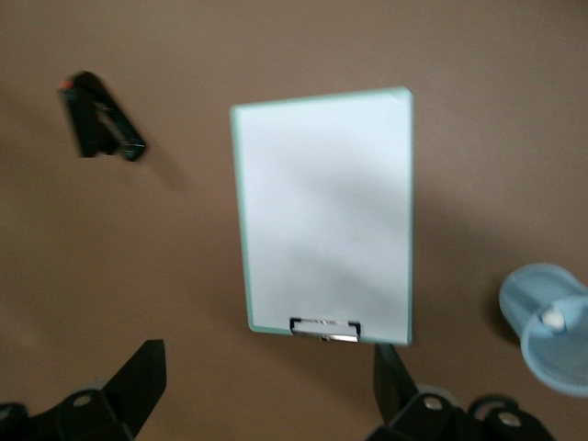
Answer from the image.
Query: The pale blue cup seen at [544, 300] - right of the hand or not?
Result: yes
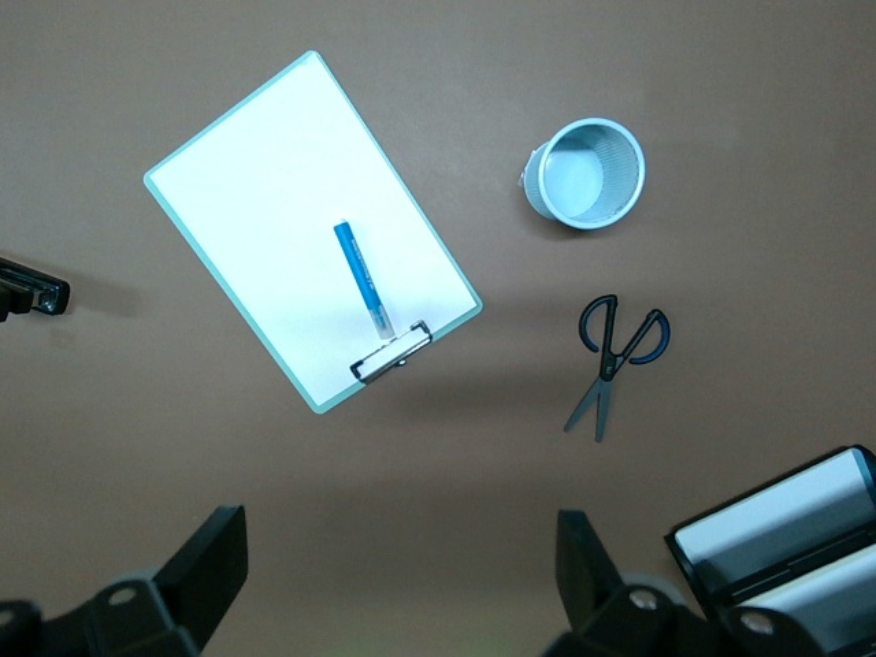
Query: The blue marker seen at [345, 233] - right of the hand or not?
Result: no
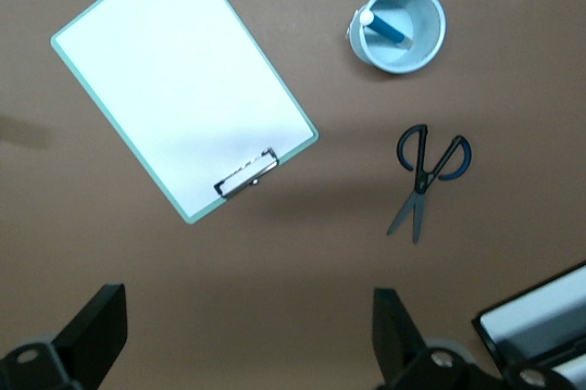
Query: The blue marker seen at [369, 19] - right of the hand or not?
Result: yes
